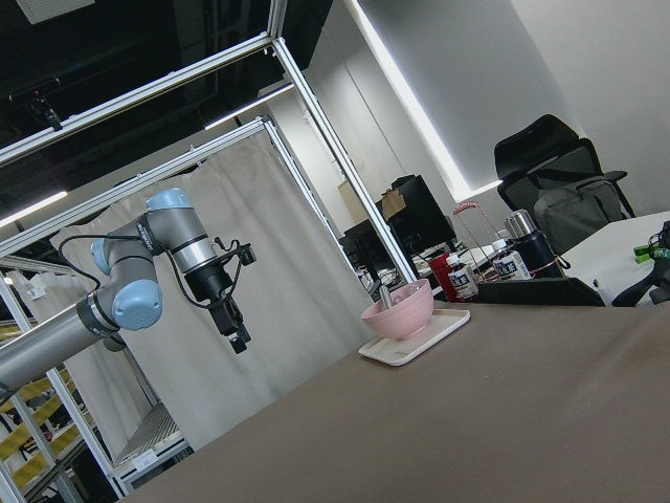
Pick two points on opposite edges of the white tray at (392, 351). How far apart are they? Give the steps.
Actual size ≈ 25.8 cm
Edges: (373, 358), (469, 313)
Size in pixels = √((469 - 373)² + (358 - 313)²) = 106 px
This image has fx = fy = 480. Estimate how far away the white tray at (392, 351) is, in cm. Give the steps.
Distance from the camera = focal length · actual size / size in pixels = 480 · 25.8 / 106 = 116.8 cm
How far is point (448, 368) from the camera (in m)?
0.878
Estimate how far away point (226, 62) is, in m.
1.403
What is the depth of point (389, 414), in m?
0.828
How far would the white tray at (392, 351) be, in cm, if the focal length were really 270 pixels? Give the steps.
Distance from the camera = focal length · actual size / size in pixels = 270 · 25.8 / 106 = 65.7 cm
